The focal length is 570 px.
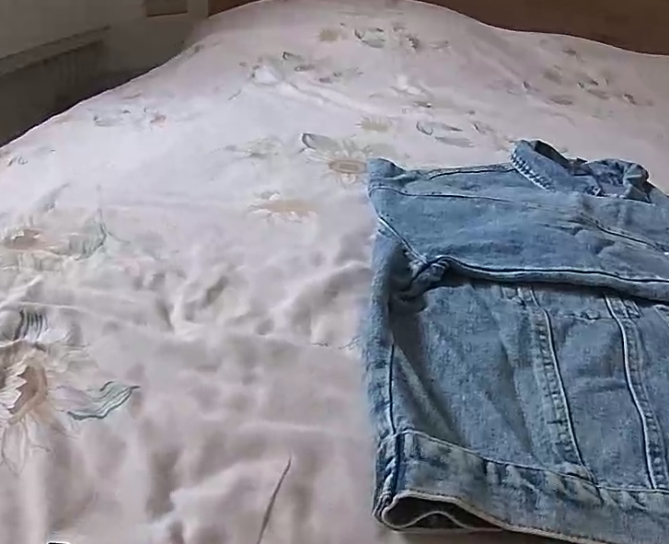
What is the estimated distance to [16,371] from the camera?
320 mm

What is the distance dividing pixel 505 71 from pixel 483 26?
282 millimetres

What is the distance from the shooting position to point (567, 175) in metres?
0.60

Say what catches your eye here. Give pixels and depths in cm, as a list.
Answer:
- bed [106, 342]: 34.8 cm
- blue denim jacket [641, 360]: 33.5 cm

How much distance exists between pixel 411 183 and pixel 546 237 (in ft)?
0.56

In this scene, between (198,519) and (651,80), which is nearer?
(198,519)

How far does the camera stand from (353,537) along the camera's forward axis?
9.11 inches

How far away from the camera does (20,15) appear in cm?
139.3

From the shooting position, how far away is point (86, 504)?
9.34 inches

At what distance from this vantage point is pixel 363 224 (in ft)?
1.71

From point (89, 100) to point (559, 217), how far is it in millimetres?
905

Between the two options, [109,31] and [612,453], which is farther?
[109,31]

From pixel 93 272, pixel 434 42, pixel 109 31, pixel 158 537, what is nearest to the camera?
pixel 158 537

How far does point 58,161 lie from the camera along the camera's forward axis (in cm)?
67.6

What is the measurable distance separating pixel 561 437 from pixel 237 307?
8.93 inches

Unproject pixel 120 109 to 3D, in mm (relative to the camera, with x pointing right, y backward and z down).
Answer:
(-368, -926, -303)

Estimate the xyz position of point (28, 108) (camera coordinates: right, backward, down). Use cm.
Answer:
(-92.2, -152.4, -55.4)

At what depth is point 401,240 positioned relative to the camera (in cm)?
45.6
